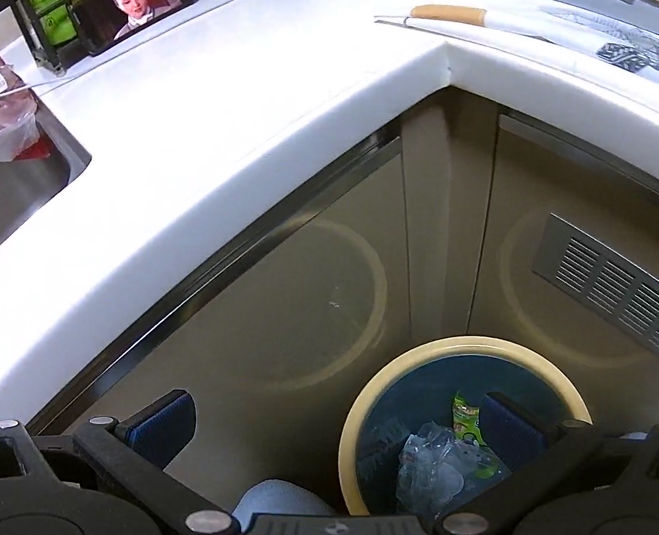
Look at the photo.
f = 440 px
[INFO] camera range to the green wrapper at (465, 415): 0.573 meters
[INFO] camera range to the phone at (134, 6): 0.452 meters
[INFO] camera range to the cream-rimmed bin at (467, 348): 0.506 meters
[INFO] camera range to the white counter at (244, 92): 0.283 meters
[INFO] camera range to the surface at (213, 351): 0.294 meters
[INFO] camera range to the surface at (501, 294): 0.479 meters
